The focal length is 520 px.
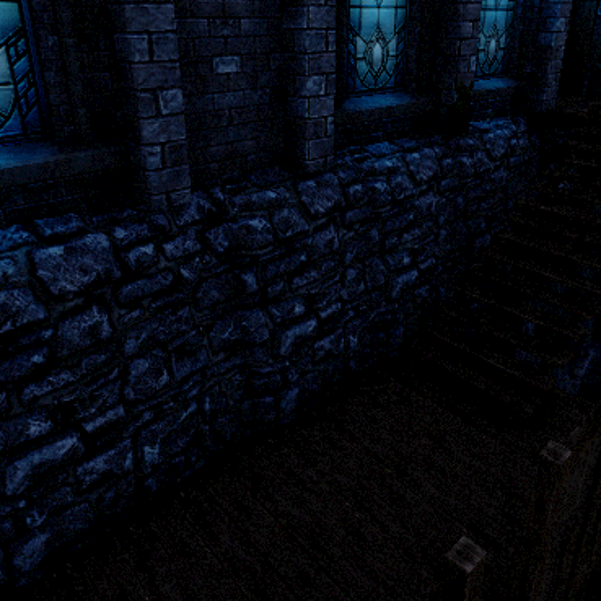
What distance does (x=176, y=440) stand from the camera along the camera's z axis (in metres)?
5.82

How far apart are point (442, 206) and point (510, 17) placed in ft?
12.7

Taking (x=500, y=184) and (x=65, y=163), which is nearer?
(x=65, y=163)

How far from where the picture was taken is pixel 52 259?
14.8ft

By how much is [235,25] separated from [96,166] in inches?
83.2

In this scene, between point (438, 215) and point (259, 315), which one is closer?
point (259, 315)

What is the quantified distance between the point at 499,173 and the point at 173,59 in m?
6.17

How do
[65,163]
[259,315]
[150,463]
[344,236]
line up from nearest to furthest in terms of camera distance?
[65,163] → [150,463] → [259,315] → [344,236]

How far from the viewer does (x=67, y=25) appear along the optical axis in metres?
4.12

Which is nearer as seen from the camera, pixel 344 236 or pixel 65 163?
pixel 65 163

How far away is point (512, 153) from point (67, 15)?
7.48 m

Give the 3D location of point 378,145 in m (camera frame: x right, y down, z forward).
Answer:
(1.13, -2.26, 7.28)

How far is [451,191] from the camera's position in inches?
317

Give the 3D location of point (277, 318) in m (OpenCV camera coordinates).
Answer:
(-0.26, 0.17, 6.20)

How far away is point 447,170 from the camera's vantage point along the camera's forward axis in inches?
308

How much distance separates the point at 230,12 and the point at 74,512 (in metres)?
5.12

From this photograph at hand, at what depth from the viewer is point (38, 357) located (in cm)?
452

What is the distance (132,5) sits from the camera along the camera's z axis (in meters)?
4.09

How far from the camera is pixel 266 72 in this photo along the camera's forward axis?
566 cm

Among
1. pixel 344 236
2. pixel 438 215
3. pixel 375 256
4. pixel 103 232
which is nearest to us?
pixel 103 232

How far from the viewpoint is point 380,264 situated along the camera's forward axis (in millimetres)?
7251

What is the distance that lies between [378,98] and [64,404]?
5.37 metres

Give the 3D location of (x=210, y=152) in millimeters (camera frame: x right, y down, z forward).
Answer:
(-991, -1661, 5613)
